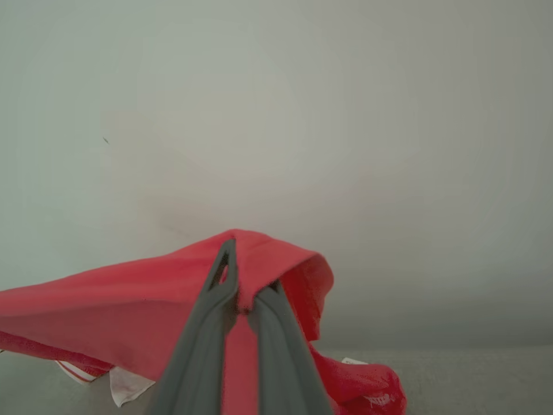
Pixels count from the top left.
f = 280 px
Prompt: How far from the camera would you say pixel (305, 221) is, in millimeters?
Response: 379mm

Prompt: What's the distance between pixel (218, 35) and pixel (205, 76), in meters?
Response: 0.041m

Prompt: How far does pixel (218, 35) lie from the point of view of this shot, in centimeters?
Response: 26.6cm

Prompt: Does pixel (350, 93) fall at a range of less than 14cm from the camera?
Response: nope

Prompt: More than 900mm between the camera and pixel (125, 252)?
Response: nope

